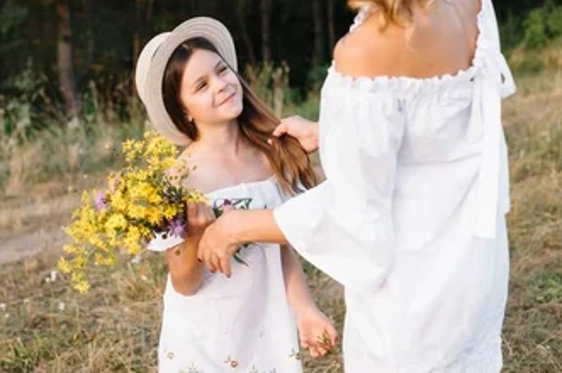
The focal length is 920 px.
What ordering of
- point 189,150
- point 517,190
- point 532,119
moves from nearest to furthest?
point 189,150 → point 517,190 → point 532,119

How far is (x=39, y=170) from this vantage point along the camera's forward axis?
293 inches

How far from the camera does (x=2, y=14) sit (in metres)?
16.7

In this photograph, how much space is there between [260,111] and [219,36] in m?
0.24

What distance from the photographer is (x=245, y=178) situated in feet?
8.05

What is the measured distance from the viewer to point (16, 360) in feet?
12.5

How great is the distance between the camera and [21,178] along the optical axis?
718 centimetres

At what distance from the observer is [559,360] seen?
11.9 ft

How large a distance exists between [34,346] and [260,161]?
73.8 inches

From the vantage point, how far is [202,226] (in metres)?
2.17

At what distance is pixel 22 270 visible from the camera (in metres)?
4.94

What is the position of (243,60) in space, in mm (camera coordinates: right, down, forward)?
(-854, -2884, 20850)

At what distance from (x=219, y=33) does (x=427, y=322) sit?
109 centimetres

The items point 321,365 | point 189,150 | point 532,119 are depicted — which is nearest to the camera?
point 189,150

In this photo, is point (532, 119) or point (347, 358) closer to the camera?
point (347, 358)

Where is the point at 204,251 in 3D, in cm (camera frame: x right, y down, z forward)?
(-18, 15, 211)

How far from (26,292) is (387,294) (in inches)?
125

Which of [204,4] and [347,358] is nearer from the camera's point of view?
[347,358]

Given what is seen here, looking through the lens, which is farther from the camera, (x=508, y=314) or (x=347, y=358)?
(x=508, y=314)

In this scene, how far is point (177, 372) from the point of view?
2.42 metres

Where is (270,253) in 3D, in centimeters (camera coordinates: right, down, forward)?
(-3, 18, 245)

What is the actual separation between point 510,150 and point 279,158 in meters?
4.17

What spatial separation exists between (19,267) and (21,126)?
3253 mm
